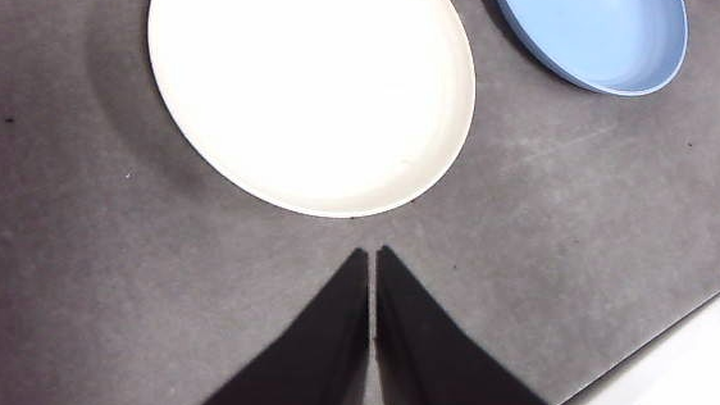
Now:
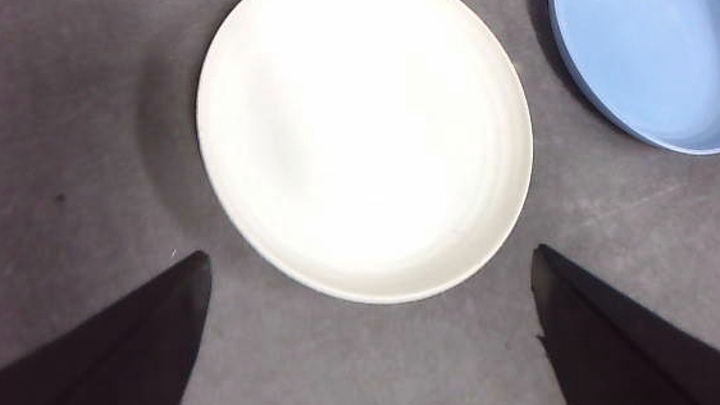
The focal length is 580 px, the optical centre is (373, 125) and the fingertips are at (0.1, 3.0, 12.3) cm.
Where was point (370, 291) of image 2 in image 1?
[329, 209]
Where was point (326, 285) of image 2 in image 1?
[282, 201]
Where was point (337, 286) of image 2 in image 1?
[296, 204]
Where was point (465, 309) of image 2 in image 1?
[415, 234]
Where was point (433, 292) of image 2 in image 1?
[385, 210]
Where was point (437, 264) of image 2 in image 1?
[389, 188]
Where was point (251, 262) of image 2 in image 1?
[208, 184]
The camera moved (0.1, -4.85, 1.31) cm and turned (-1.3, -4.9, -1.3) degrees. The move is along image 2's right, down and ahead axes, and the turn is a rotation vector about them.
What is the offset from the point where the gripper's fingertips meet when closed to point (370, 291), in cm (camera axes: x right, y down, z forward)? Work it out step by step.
Match in image 1: (329, 209)
Lens distortion: small
Corrected for the turn = (329, 209) rotated by (1.3, 4.9, 1.3) degrees = (377, 195)
Disparity in y = 195 − 291 = -96 px
Pixels from centre = 195 − 125 = 70 px
Depth = (focal length × move down − pixels from centre × move ahead) ÷ disparity = (580 × (-4.85) − 70 × 1.31) ÷ (-96) = (-2813 − 91.7) ÷ (-96) = -2904.7 ÷ (-96) = 30.3 cm
Right of the camera = (x − centre x) × depth ÷ focal length = (370 − 373) × 30.3 ÷ 580 = -0.2 cm
Down from the camera = (y − centre y) × depth ÷ focal length = (291 − 125) × 30.3 ÷ 580 = 8.7 cm
From the fingertips = (right, down, depth) − fingertips = (-0.2, 8.7, 30.3) − (0.1, 3.0, 12.3) = (-0.3, 5.7, 18.0) cm
Between the fingers? no
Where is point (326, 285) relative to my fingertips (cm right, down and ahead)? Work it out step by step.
Match in image 1: (282, 201)
Lens distortion: small
Corrected for the turn = (282, 201) rotated by (1.3, 4.9, 1.3) degrees = (331, 185)
Disparity in y = 185 − 285 = -100 px
Pixels from centre = 185 − 125 = 60 px
Depth = (focal length × move down − pixels from centre × move ahead) ÷ disparity = (580 × (-4.85) − 60 × 1.31) ÷ (-100) = (-2813 − 78.6) ÷ (-100) = -2891.6 ÷ (-100) = 28.9 cm
Right of the camera = (x − centre x) × depth ÷ focal length = (326 − 373) × 28.9 ÷ 580 = -2.3 cm
Down from the camera = (y − centre y) × depth ÷ focal length = (285 − 125) × 28.9 ÷ 580 = 8.0 cm
From the fingertips = (right, down, depth) − fingertips = (-2.3, 8.0, 28.9) − (0.1, 3.0, 12.3) = (-2.4, 5.0, 16.6) cm
Between the fingers? no
